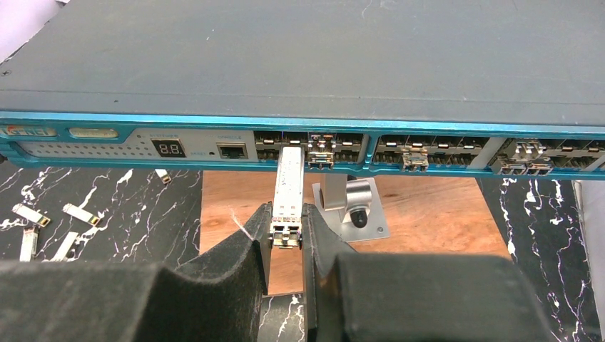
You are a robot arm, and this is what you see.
Please work out how wide the plug is.
1.3 centimetres.
If you measured from the camera, would the plug or the small metal bracket be closer?
a. the plug b. the small metal bracket
a
Measure how far the small metal bracket at (353, 206) and the plug at (289, 185) are from each other.
a. 28.0 centimetres b. 14.8 centimetres c. 7.8 centimetres d. 4.2 centimetres
a
